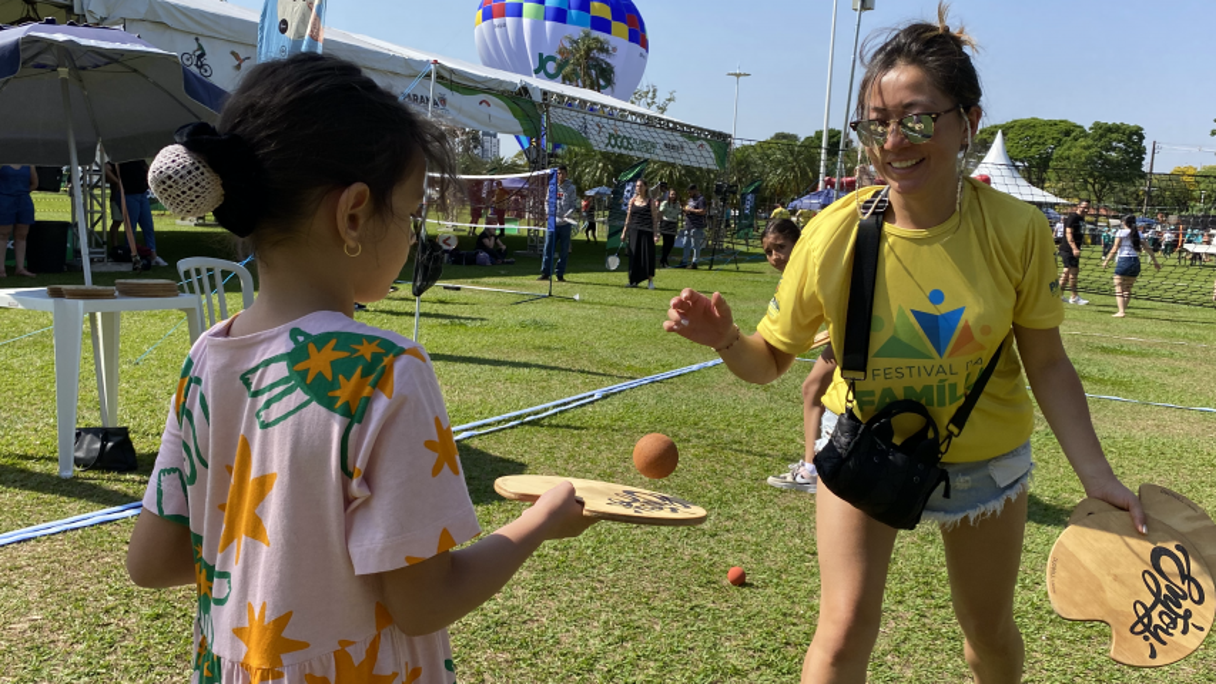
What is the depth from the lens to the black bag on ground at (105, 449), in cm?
487.5
